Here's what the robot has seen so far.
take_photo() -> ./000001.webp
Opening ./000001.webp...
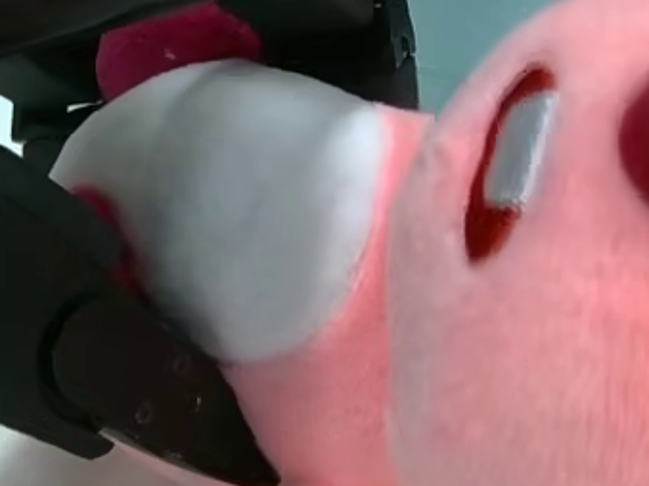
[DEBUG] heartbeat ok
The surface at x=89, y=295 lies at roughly 10 cm from the camera.
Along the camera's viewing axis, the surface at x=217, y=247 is 10 cm out.
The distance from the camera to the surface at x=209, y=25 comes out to 12 cm.
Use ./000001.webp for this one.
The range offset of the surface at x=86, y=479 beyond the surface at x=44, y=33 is 10 cm.
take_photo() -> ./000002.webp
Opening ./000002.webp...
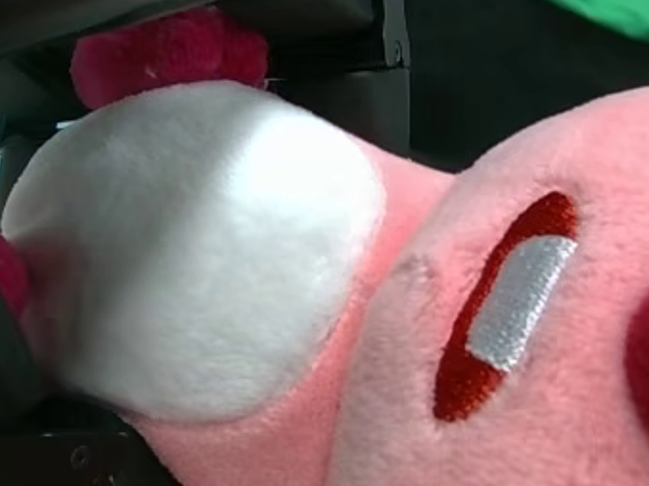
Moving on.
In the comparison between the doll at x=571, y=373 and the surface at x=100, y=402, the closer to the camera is the doll at x=571, y=373.
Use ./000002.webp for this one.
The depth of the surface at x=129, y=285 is 10 cm.
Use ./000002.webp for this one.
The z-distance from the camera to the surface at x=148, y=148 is 11 cm.
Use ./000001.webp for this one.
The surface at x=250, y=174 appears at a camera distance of 11 cm.
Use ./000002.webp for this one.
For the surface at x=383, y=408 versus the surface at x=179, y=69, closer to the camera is the surface at x=383, y=408.
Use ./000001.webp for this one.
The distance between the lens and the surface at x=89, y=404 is 10 cm.
